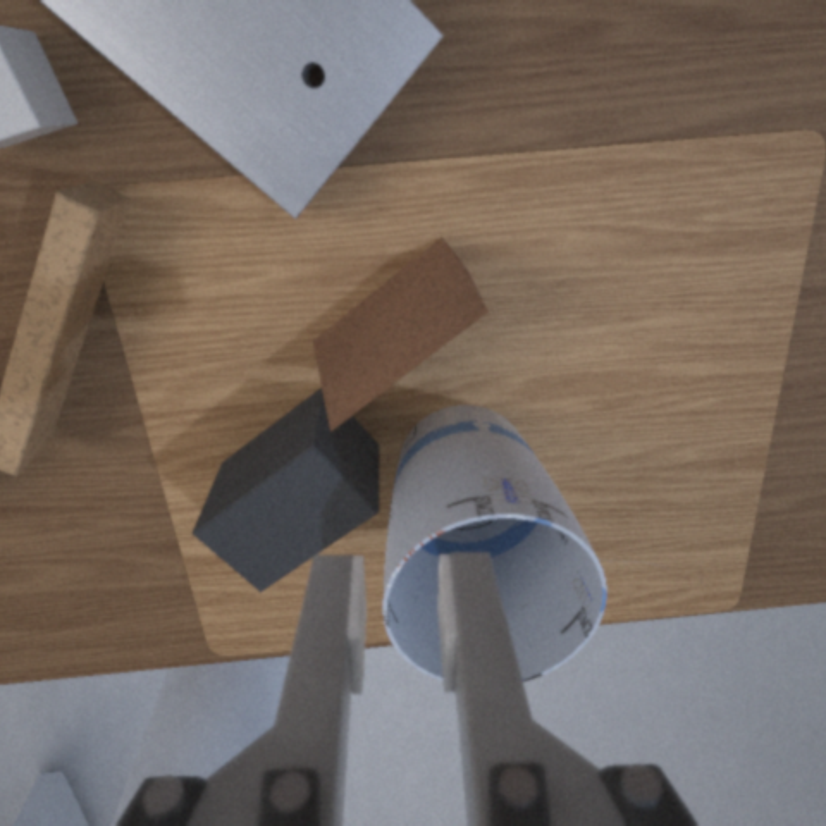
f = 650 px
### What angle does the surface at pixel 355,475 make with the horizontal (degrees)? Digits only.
89

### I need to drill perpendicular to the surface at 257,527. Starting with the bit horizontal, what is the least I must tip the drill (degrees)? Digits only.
90

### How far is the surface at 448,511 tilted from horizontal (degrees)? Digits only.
88

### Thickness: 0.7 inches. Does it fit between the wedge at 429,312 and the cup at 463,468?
yes

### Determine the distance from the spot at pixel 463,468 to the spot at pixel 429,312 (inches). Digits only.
2.2

